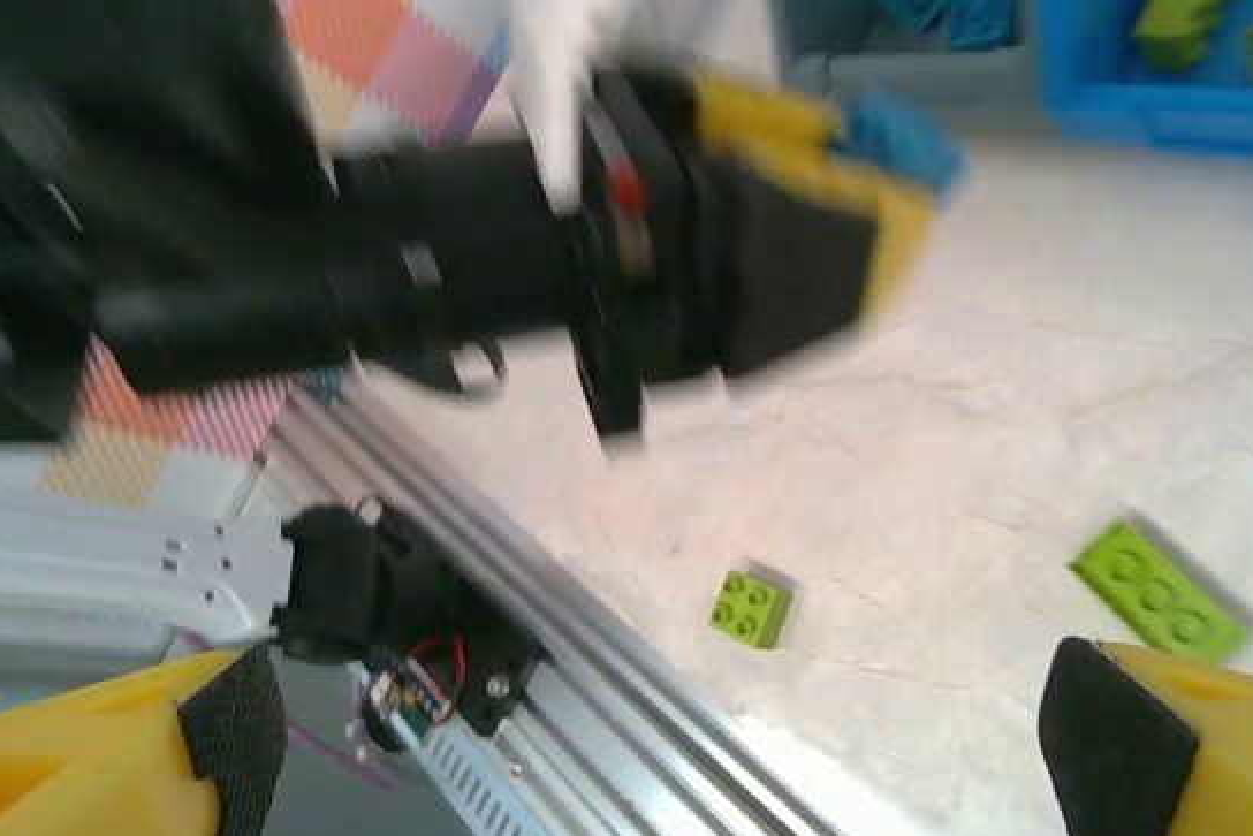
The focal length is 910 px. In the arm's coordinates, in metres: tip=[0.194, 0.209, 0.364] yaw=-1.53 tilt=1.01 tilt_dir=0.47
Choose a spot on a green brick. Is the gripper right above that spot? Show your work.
Green brick: pixel (1150, 593)
Spot straight below the gripper: (1152, 738)
Offset right in the picture ≈ 0.012 m
Offset up in the picture ≈ 0.056 m
Picture right, in the arm's axes = (cos(yaw), sin(yaw)) = (cos(-1.53), sin(-1.53)) = (0.041, -0.999)
Picture up, in the arm's axes = (-sin(yaw), cos(yaw)) = (0.999, 0.041)
Move = offset right × picture right + offset up × picture up = 0.012 × (0.041, -0.999) + 0.056 × (0.999, 0.041) = (0.056, -0.010) m
Target = tip + move = (0.194, 0.209) + (0.056, -0.010) = (0.250, 0.199) m
Distance to move = √(0.056² + (-0.010)²) = 0.057 m
Lined up (within 0.02 m)? 0.057 ≥ 0.02, so no
